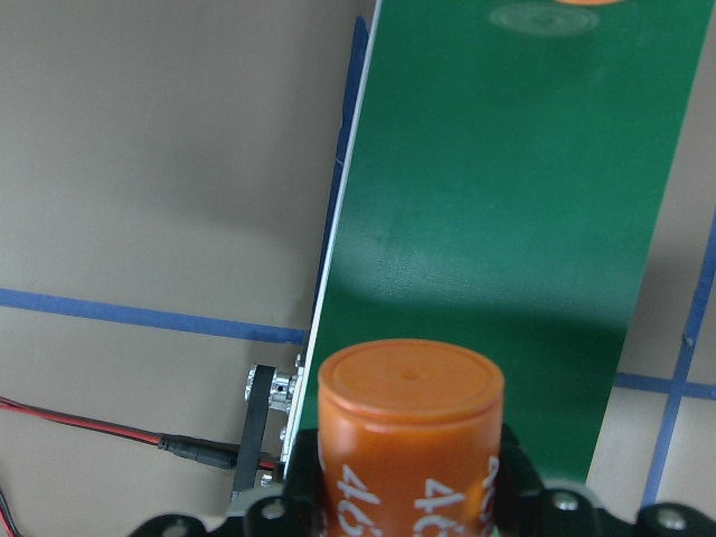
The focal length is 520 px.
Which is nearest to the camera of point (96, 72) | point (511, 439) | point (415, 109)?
point (511, 439)

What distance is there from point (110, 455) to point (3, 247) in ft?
0.448

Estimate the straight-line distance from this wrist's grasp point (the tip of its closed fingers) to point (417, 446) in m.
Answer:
0.054

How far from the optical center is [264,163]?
0.298m

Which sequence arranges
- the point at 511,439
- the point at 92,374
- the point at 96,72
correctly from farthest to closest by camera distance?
the point at 92,374 > the point at 96,72 > the point at 511,439

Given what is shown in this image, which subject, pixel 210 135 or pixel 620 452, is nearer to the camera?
pixel 210 135

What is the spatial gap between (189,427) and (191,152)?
16.4cm

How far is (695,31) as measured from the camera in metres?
0.235

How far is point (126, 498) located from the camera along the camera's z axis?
1.046 ft

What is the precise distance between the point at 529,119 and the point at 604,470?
0.800ft

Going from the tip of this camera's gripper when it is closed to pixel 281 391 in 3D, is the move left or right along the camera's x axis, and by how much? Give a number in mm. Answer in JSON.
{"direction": "left", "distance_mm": 55}

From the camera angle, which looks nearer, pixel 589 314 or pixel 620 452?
pixel 589 314

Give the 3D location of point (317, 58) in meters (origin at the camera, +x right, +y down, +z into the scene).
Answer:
(-0.025, -0.120, 0.293)

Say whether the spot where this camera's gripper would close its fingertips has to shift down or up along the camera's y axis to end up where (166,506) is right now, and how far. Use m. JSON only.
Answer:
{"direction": "down", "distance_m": 0.089}

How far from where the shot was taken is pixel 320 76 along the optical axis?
11.57 inches

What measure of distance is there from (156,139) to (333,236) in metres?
0.130

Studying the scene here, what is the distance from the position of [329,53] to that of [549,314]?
185 millimetres

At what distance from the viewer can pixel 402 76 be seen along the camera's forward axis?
0.755 feet

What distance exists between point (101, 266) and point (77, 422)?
0.096 meters

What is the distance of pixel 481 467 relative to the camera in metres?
0.117

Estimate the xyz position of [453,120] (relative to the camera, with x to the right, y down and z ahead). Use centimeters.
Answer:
(4.2, -6.8, 23.4)

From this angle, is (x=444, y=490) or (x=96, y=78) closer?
(x=444, y=490)

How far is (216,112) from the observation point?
0.292 m

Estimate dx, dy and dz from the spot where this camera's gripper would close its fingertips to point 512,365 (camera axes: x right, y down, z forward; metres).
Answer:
(0.061, -0.012, 0.091)

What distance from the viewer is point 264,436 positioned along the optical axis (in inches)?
10.94

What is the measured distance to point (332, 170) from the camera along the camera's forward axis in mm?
301

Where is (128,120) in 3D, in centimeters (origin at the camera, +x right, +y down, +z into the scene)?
(-13.0, -8.4, 28.9)
